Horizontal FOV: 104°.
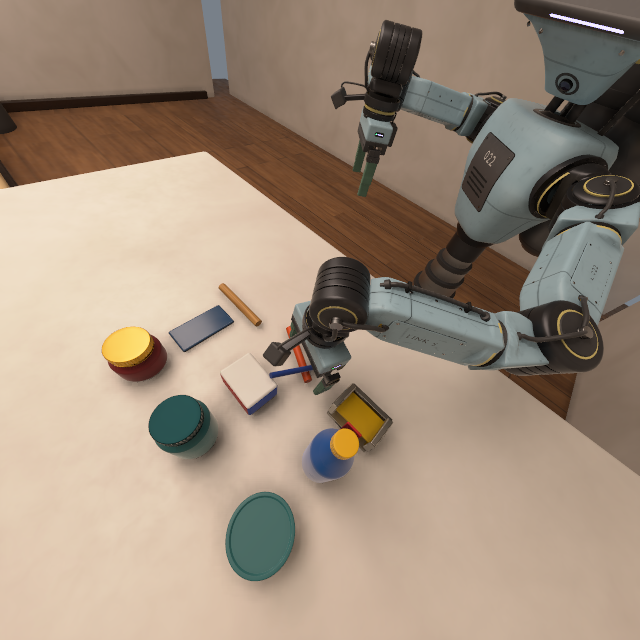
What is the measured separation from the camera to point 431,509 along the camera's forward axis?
0.438 meters

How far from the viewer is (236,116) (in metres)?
3.239

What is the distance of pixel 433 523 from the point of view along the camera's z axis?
0.427 meters

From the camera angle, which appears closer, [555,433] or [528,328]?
[528,328]

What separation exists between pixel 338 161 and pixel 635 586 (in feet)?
11.383

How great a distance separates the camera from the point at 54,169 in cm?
199.1

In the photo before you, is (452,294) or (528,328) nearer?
(528,328)

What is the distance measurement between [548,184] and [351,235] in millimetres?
1710

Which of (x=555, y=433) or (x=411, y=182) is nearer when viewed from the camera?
(x=555, y=433)

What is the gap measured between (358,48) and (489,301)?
101.48 inches

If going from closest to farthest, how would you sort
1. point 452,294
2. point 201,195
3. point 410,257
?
point 201,195
point 452,294
point 410,257

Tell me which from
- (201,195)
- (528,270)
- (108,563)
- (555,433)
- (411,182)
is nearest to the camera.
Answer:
(108,563)

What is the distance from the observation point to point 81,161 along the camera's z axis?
2113 mm

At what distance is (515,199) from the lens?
54.8cm

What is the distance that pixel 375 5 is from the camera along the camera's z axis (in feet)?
6.702

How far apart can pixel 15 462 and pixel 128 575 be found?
25.2cm

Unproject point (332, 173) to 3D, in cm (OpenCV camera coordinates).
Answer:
(13.9, -163.0, 274.8)

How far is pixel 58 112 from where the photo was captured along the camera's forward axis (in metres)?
2.534

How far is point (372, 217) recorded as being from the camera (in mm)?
2356

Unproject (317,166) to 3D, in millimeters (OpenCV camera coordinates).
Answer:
(-28, -1733, 2787)

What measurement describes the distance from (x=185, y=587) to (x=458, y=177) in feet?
9.645

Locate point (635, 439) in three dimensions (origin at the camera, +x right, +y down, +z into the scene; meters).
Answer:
(1.322, 0.501, 1.034)

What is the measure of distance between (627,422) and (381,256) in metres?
1.611
